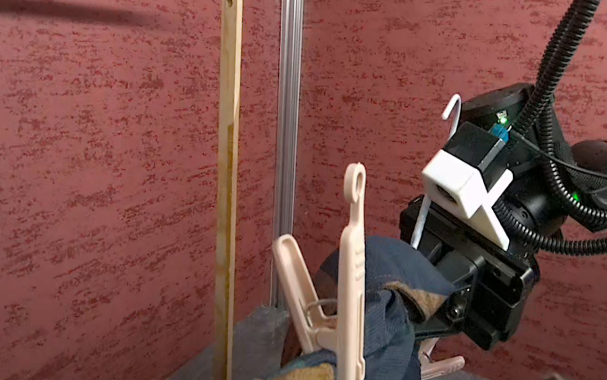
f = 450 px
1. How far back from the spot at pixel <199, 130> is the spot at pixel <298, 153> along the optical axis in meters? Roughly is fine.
approx. 0.24 m
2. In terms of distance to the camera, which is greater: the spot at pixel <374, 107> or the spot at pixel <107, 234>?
the spot at pixel <374, 107>
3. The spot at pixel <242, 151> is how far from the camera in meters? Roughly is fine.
approx. 0.88 m
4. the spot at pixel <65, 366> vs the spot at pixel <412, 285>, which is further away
the spot at pixel <65, 366>
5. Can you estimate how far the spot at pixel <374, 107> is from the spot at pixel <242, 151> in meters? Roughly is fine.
approx. 0.27 m
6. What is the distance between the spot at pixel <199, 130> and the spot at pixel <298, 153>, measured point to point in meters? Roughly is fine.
approx. 0.29 m
